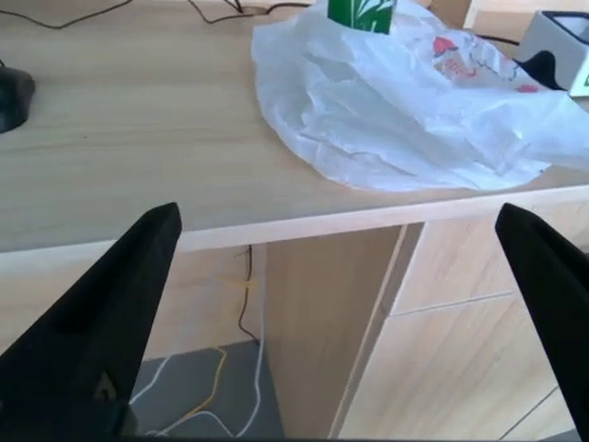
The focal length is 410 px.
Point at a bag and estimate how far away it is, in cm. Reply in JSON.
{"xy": [404, 108], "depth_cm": 24.8}
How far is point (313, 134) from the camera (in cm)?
31.3
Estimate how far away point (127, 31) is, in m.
0.500
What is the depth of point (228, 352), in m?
1.204
